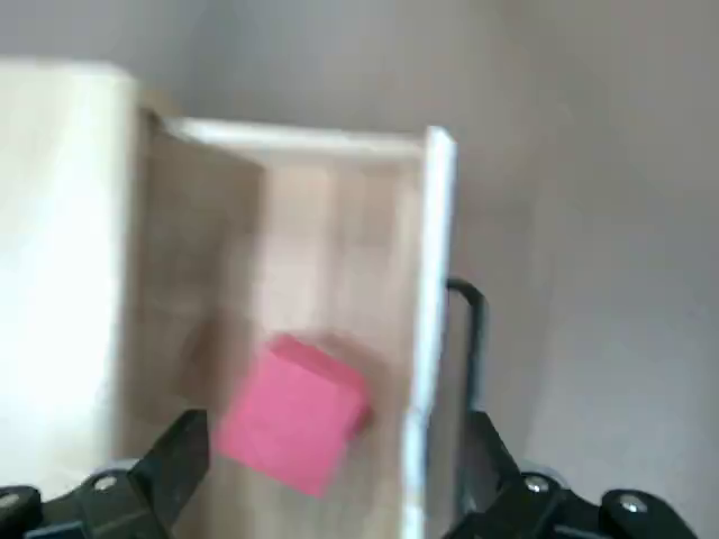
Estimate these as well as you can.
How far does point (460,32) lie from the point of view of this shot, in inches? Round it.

16 in

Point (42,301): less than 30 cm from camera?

yes

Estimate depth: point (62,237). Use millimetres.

203 mm

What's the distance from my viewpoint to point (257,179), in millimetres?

340 mm

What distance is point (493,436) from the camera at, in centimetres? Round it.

12 cm

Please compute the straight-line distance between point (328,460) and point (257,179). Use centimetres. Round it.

22 cm

